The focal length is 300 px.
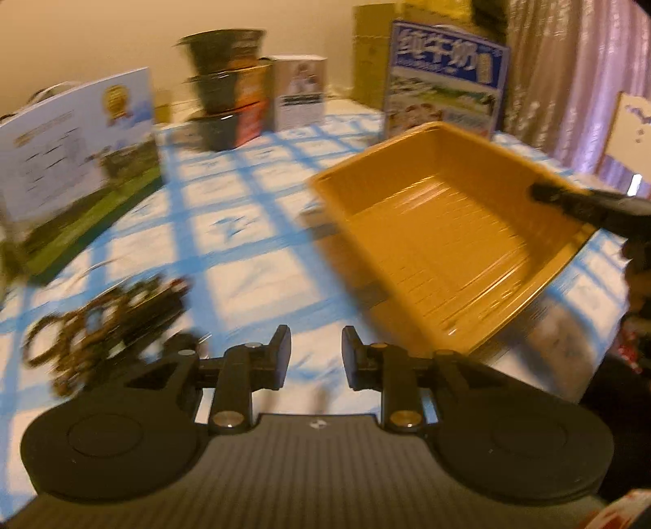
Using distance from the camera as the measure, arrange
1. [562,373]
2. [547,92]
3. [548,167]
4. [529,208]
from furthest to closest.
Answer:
[547,92], [548,167], [529,208], [562,373]

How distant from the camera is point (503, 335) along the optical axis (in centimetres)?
23.4

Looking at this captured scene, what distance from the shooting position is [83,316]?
0.220 m

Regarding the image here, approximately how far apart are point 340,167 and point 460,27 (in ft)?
3.101

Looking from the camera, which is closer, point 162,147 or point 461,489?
point 461,489

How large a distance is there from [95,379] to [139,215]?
0.271 m

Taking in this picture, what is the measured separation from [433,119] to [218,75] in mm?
417

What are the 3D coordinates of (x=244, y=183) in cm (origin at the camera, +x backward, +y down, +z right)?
(-44.8, -11.4, -11.1)

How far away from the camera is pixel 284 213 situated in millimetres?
383

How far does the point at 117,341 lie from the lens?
0.640 ft

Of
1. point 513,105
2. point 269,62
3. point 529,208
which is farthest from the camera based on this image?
point 513,105

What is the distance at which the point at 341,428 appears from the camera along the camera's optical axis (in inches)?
2.28

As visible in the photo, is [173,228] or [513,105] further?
[513,105]

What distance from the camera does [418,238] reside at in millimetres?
324

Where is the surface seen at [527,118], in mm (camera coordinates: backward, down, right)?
(-1410, -873, 1317)

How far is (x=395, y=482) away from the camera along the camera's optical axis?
0.136ft

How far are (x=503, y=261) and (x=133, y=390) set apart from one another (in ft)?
1.034

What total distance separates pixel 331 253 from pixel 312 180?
0.089m

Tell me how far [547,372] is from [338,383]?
192 mm

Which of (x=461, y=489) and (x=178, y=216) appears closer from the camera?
(x=461, y=489)

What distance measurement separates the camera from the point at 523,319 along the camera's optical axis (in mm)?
247

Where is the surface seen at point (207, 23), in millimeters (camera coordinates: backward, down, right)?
(-845, -897, -418)

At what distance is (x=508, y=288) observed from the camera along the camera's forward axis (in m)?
0.246
